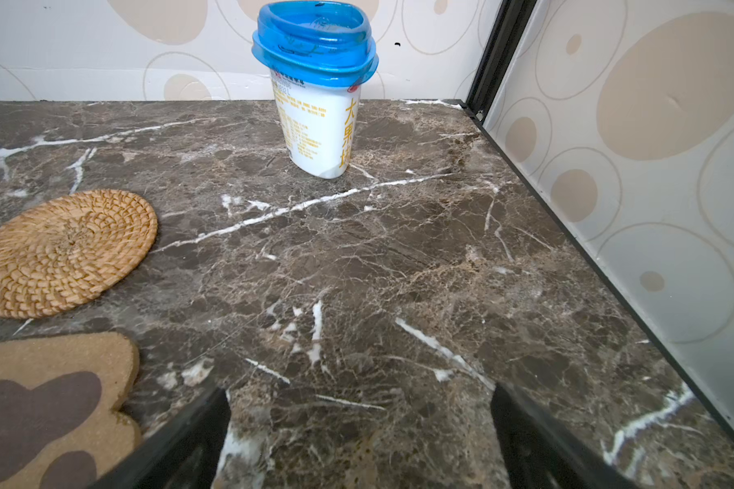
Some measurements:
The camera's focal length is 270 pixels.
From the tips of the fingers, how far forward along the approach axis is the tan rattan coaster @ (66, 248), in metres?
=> 0.107m.
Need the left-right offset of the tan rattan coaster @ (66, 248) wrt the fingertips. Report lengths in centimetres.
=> 20.9cm left.
